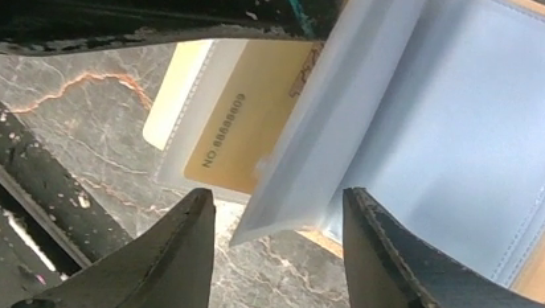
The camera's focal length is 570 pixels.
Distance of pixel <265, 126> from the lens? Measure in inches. 6.8 inches
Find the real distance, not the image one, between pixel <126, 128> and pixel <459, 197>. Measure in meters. 0.133 meters
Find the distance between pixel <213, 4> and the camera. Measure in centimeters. 12.2 centimeters
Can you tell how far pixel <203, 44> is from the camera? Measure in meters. 0.220 meters
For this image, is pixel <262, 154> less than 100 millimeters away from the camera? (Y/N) N
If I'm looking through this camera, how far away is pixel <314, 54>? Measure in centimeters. 17.1 centimeters
